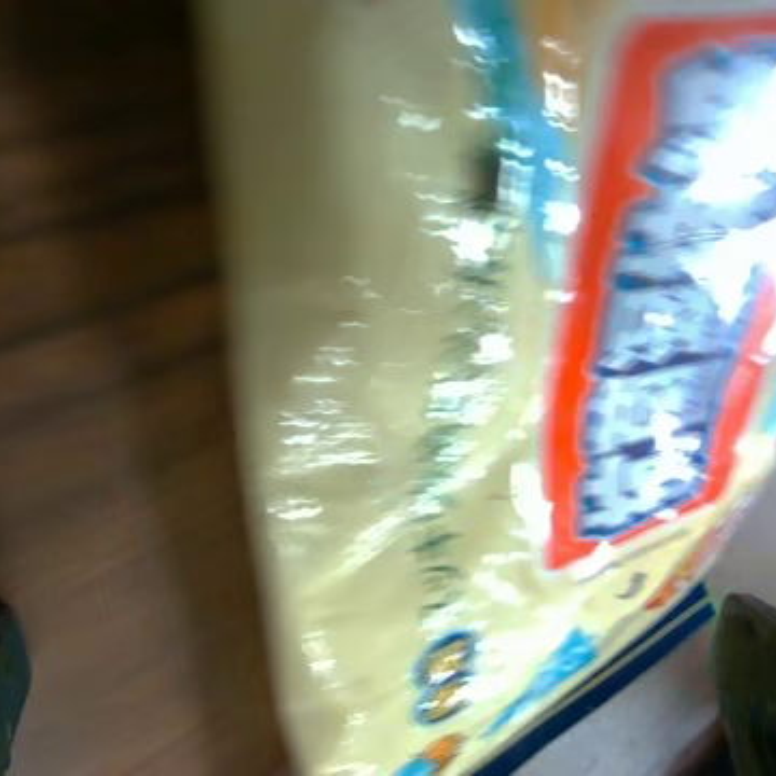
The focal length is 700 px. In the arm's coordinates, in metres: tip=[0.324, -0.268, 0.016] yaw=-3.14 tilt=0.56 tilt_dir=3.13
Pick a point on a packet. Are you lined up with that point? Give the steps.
Packet: pixel (613, 283)
Spot straight below the gripper: (276, 525)
Error right in the picture ~ 0.040 m
Error up in the picture ~ 0.044 m
Picture right, in the arm's axes = (cos(yaw), sin(yaw)) = (cos(-3.14), sin(-3.14)) = (-1.000, -0.002)
Picture up, in the arm's axes = (-sin(yaw), cos(yaw)) = (0.002, -1.000)
Move = error right * picture right + error up * picture up = 0.040 * (-1.000, -0.002) + 0.044 * (0.002, -1.000) = (-0.040, -0.044) m
Goal = tip + move = (0.324, -0.268) + (-0.040, -0.044) = (0.284, -0.312) m
Distance to move = sqrt((-0.040)**2 + (-0.044)**2) = 0.059 m
Lined up (within 0.02 m)? 0.059 >= 0.02, so no
